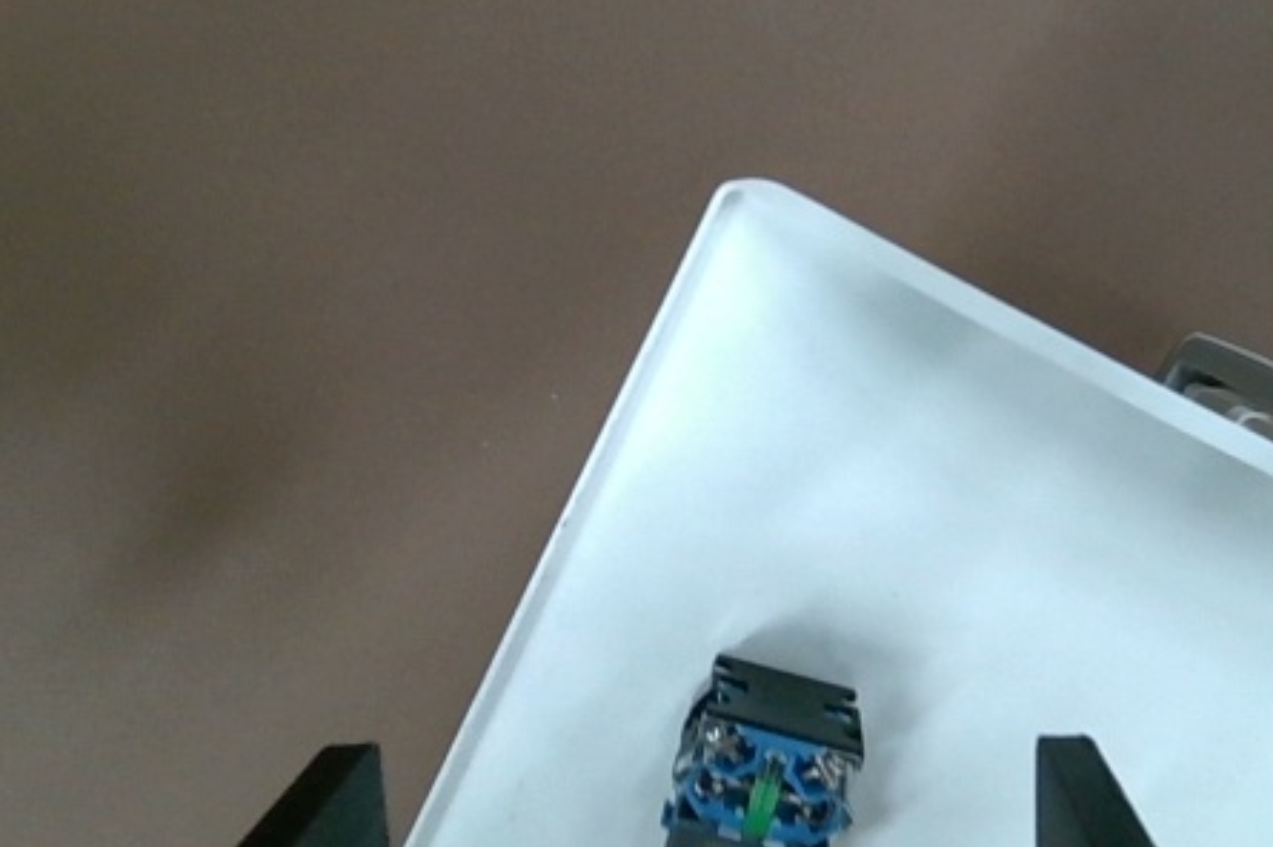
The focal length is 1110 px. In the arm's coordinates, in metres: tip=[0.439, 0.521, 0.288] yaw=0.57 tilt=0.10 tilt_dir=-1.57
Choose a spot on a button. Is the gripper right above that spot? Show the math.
Button: at (762, 816)
Spot straight below the gripper: (750, 559)
Gap right in the picture ≈ 0.004 m
Gap up in the picture ≈ -0.044 m
Picture right, in the arm's axes = (cos(yaw), sin(yaw)) = (cos(0.57), sin(0.57)) = (0.842, 0.540)
Picture up, in the arm's axes = (-sin(yaw), cos(yaw)) = (-0.540, 0.842)
Move = gap right * picture right + gap up * picture up = 0.004 * (0.842, 0.540) + (-0.044) * (-0.540, 0.842) = (0.027, -0.035) m
Goal = tip + move = (0.439, 0.521) + (0.027, -0.035) = (0.466, 0.486) m
Length of the move = sqrt(0.027^2 + (-0.035)^2) = 0.044 m
Lined up (within 0.02 m)? 0.044 >= 0.02, so no
